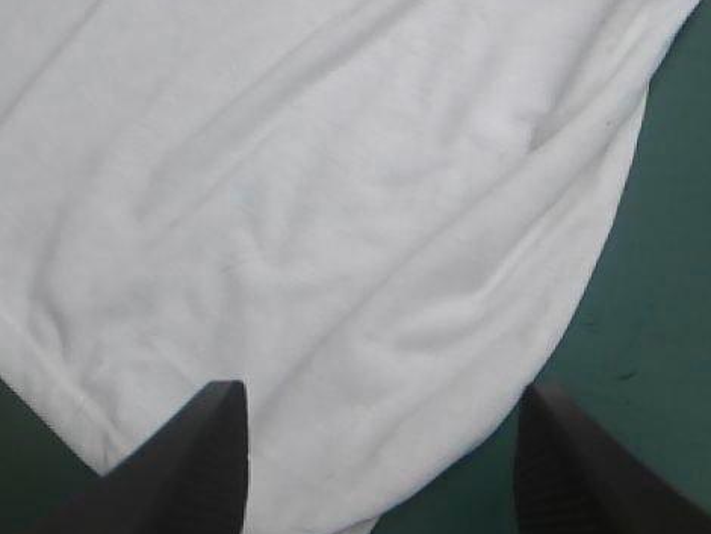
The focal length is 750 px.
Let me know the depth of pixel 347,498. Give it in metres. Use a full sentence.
Pixel 347,498 appears at a camera distance of 0.288 m.
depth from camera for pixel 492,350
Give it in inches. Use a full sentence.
Along the camera's viewing axis, pixel 492,350 is 11.5 in out.
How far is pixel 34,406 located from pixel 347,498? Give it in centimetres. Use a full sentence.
distance from pixel 34,406 to pixel 347,498 is roughly 13.8 cm
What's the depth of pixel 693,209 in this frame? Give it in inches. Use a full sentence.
The estimated depth of pixel 693,209 from the camera is 11.4 in.
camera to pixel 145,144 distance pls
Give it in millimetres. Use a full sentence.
From the viewpoint of this photo, pixel 145,144 is 336 mm away.
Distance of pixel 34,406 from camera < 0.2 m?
no
